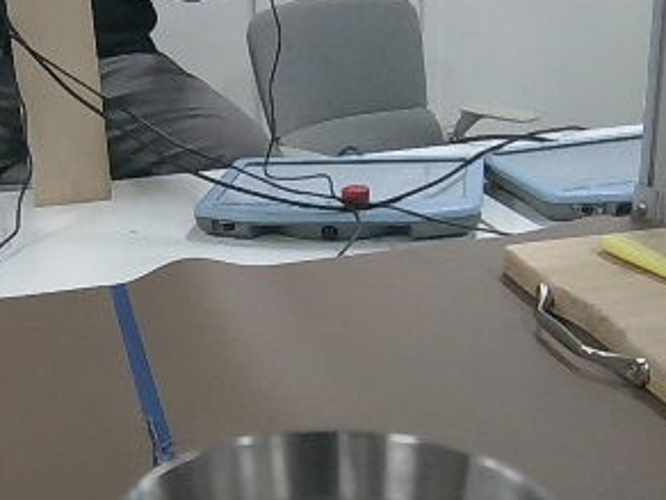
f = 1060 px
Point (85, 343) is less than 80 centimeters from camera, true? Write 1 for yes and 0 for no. 1
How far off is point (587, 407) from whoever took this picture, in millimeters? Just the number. 501
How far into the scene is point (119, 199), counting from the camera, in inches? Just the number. 50
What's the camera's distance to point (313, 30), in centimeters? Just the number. 217
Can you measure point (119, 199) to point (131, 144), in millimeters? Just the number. 220
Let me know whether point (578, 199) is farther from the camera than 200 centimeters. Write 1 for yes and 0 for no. 0
